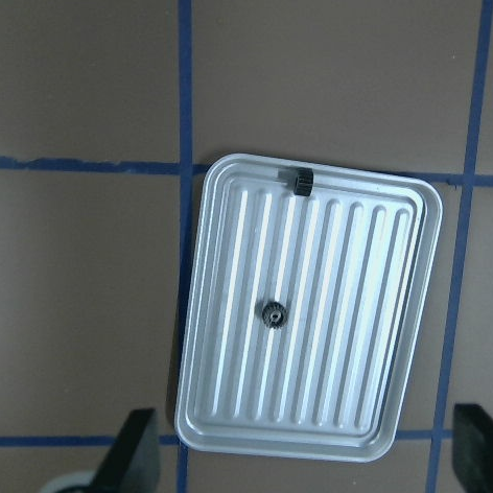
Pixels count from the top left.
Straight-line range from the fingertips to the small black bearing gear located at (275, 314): twenty-six centimetres.
